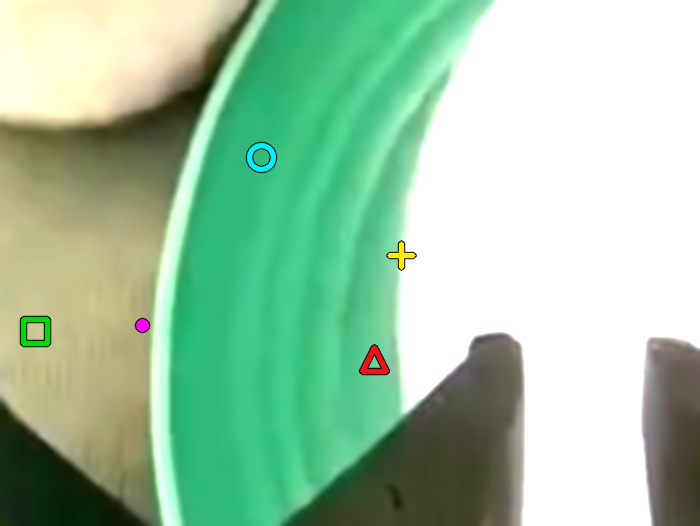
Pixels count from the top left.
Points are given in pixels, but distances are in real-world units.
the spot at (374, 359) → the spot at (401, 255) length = 2.2 cm.
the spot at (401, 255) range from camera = 20.3 cm.
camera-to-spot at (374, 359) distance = 20.0 cm.
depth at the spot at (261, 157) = 18.3 cm.
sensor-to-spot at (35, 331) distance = 20.3 cm.
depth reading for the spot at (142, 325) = 20.6 cm.
